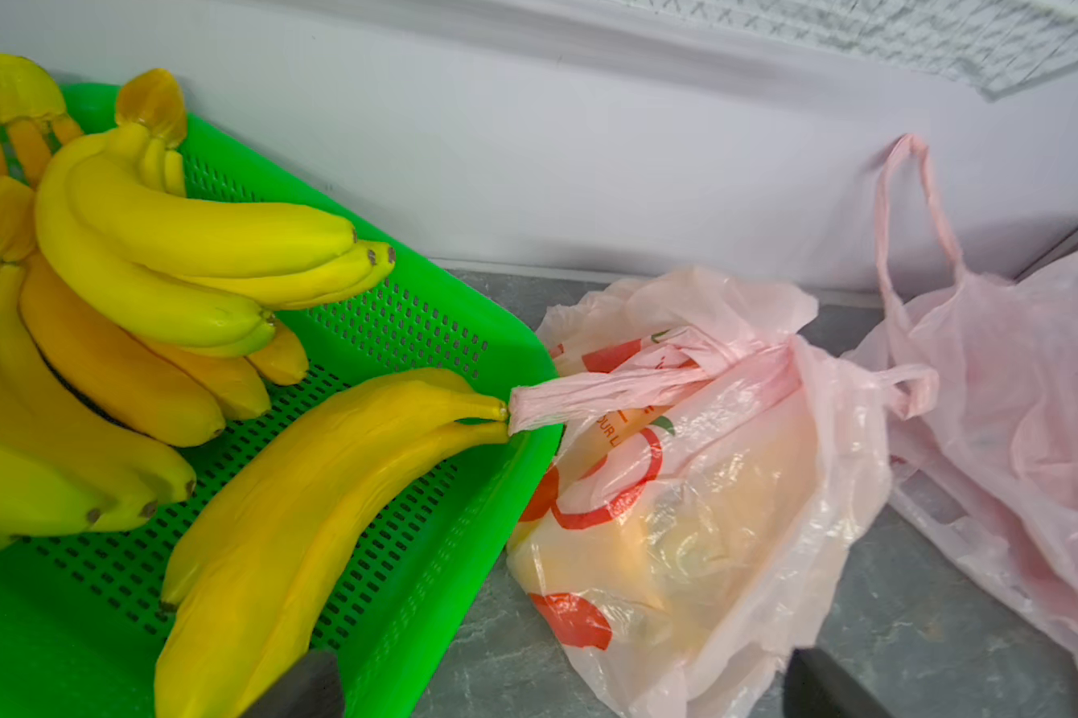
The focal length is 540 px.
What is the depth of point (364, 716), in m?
0.21
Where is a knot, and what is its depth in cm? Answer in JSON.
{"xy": [774, 356], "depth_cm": 28.9}
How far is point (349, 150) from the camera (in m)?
0.41
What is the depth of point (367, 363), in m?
0.38
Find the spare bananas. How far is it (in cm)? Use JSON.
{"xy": [315, 527], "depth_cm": 27.3}
